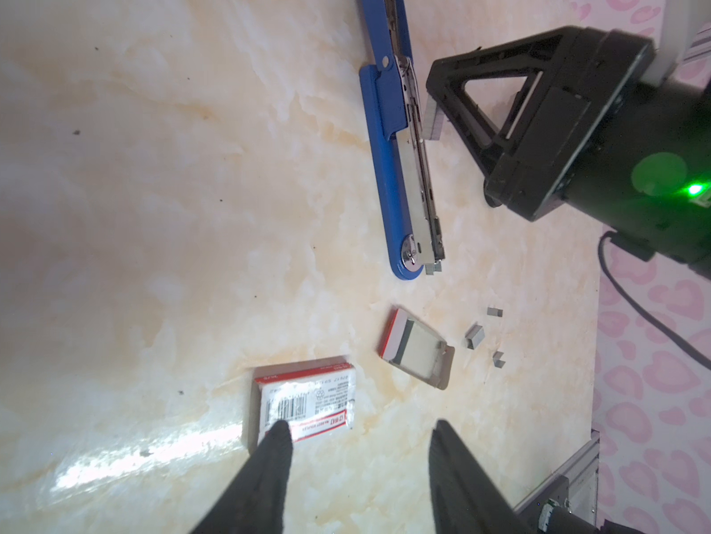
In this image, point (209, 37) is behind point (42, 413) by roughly 3 cm.
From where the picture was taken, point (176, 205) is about 15 cm away.
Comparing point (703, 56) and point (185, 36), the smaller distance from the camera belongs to point (185, 36).
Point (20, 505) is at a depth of 12 cm.
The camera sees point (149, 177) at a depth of 14 cm.
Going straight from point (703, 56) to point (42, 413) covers 100 cm.
